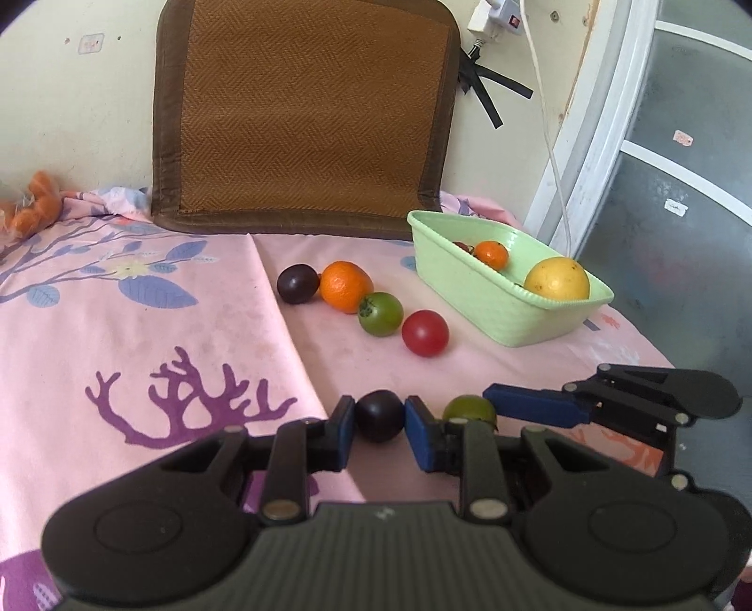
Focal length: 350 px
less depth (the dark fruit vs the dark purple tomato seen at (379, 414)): The dark purple tomato.
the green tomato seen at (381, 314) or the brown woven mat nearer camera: The green tomato.
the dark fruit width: 2.9 cm.
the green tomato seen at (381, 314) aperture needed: 2.9 cm.
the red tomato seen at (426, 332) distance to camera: 21.2 cm.
